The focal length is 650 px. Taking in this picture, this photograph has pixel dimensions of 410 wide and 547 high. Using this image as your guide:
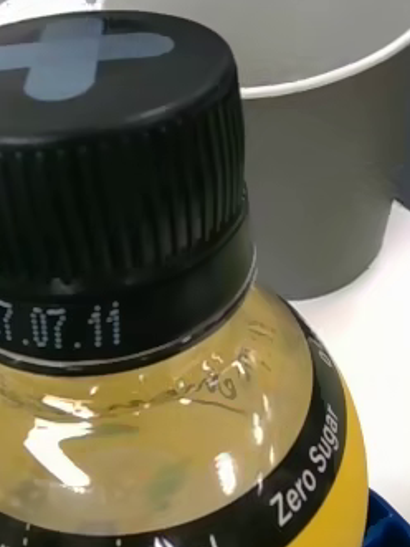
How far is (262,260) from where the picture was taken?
474 mm

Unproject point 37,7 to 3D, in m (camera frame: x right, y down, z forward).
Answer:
(-0.224, -0.355, 0.849)

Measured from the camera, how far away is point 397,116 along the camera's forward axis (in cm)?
38.4

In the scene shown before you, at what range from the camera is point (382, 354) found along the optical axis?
0.481 meters

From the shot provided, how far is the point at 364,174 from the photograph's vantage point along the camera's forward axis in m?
0.409

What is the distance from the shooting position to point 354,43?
494 millimetres

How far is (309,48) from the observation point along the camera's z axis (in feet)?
1.699

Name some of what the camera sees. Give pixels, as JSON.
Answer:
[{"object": "gray bin", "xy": [314, 68]}, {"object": "bottle", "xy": [124, 532]}]

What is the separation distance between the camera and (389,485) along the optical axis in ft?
1.401

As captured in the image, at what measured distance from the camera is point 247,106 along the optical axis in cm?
33.4
